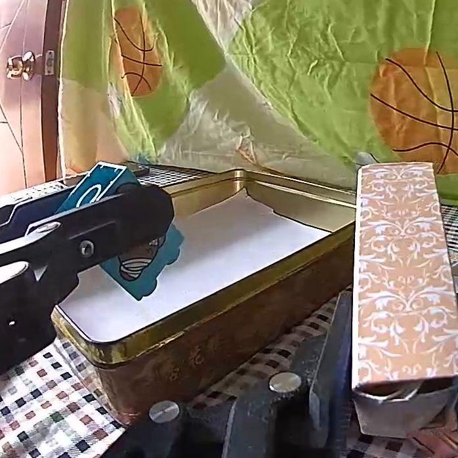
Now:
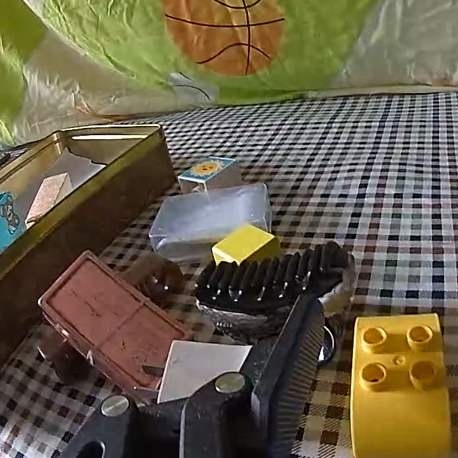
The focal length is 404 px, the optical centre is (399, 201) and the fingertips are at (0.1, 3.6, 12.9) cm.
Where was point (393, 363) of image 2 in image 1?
out of view
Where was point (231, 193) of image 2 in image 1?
out of view
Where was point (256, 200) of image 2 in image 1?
out of view
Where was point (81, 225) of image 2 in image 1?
[314, 276]
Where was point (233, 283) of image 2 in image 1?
out of view
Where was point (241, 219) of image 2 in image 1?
out of view
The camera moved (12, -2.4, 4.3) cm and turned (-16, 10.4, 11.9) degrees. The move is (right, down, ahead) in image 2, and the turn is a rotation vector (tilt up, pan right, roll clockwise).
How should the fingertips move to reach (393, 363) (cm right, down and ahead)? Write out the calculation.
Match in image 1: out of view, so can't triangulate
Depth ≈ 12.5 cm
Right of the camera ≈ -0.2 cm
Down from the camera ≈ 5.3 cm
Offset = (right, down, depth) - fingertips = (-0.2, 5.3, 12.5) - (0.1, 3.6, 12.9) = (-0.3, 1.7, -0.4) cm
Between the fingers? maybe
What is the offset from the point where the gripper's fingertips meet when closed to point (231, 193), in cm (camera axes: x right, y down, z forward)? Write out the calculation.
Match in image 1: out of view, so can't triangulate
Depth ≈ 25.9 cm
Right of the camera ≈ -11.5 cm
Down from the camera ≈ -0.5 cm
Offset = (right, down, depth) - fingertips = (-11.5, -0.5, 25.9) - (0.1, 3.6, 12.9) = (-11.6, -4.1, 13.0) cm
Between the fingers? no
